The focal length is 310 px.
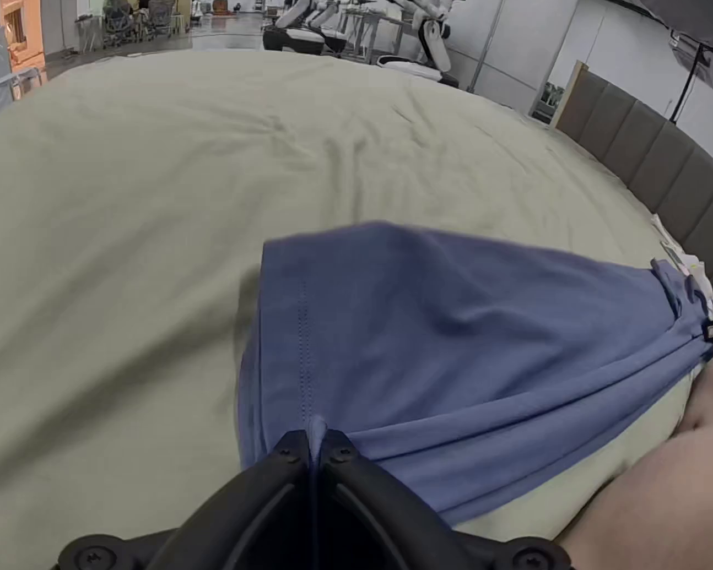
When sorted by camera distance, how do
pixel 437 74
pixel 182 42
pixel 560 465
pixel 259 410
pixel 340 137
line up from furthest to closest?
pixel 182 42 → pixel 437 74 → pixel 340 137 → pixel 560 465 → pixel 259 410

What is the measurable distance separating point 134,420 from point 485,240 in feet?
0.843

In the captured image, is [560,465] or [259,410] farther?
[560,465]

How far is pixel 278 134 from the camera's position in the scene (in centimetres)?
28.2

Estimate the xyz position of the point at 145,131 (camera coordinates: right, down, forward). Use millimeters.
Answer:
(-210, -163, 247)

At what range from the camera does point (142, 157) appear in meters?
0.211

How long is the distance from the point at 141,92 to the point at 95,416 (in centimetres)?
48.8

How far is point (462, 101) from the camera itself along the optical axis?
75.6 centimetres

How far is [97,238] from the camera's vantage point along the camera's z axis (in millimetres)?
142

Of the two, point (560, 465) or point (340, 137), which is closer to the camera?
point (560, 465)

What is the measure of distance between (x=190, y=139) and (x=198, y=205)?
11.9 centimetres

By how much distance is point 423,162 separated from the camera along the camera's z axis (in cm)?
31.2

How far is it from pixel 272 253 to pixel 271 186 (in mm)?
67

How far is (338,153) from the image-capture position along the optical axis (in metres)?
0.275

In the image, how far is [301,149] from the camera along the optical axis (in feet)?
0.872

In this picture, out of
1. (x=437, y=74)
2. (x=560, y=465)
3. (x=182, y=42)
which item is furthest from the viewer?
(x=182, y=42)

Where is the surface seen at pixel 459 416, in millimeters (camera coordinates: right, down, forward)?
(54, 66, 146)

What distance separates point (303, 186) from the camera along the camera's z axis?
0.222 meters

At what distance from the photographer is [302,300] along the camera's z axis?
0.544 ft

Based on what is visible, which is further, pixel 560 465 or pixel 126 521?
pixel 560 465

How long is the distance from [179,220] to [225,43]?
568.1 cm

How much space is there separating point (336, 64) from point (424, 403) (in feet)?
2.819

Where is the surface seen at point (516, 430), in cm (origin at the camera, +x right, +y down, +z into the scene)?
(9.2, 8.0, 15.1)
